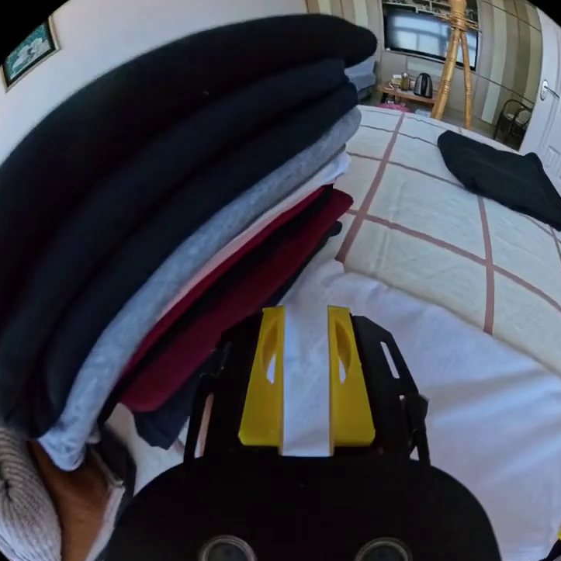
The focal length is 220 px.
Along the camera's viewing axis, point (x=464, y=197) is 295 mm out.
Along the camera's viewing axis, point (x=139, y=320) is 88 mm out.
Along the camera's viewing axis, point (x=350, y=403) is 64 mm out.
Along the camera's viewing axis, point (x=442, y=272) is 227 mm out.
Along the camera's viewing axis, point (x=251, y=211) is 112 mm out.
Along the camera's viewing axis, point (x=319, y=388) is 190 mm out.
